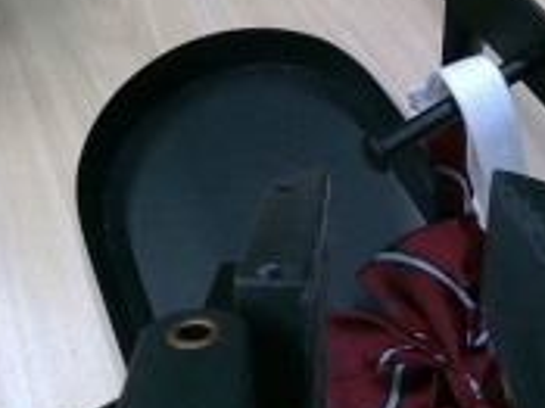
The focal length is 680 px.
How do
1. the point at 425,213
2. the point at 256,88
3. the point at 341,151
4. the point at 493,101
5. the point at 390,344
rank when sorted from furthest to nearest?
the point at 256,88
the point at 341,151
the point at 425,213
the point at 390,344
the point at 493,101

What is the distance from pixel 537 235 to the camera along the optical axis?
3.16 inches

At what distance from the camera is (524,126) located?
334 mm

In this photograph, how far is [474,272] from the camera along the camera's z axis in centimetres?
26.7

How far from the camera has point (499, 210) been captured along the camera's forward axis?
9.2 cm

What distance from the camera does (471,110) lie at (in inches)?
5.03

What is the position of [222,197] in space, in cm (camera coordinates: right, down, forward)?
(-2.3, -0.3, 34.0)

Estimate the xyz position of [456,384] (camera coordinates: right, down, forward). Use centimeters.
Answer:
(6.9, 6.7, 24.8)

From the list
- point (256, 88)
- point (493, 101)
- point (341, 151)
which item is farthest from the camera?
point (256, 88)

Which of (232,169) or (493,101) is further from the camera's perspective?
(232,169)

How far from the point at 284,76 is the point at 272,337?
0.30 metres

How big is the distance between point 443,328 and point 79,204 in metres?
0.17

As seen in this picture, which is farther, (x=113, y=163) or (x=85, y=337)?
(x=113, y=163)

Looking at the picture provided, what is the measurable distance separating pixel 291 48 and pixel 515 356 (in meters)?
0.29

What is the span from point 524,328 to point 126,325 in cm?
24.9

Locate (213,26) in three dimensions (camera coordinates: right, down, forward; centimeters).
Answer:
(-3.3, -10.4, 39.6)

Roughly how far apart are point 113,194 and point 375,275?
14.4 centimetres

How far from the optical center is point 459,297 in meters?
0.26

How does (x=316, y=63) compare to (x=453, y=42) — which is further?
(x=316, y=63)

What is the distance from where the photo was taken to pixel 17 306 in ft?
1.09

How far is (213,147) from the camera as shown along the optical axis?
0.35 metres

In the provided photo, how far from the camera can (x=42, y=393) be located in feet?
1.02
